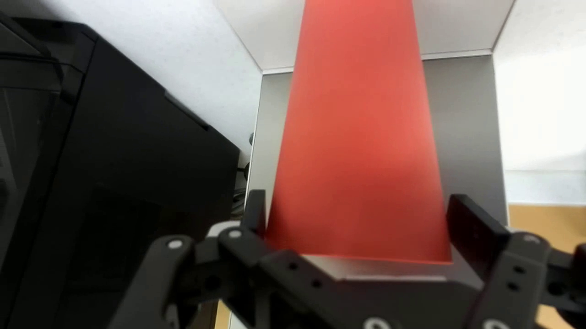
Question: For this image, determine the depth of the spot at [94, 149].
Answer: It's 29.1 centimetres away.

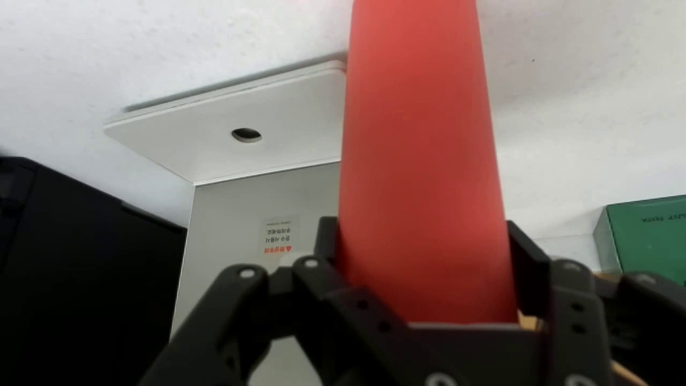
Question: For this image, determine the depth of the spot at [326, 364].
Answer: It's 10.4 centimetres away.

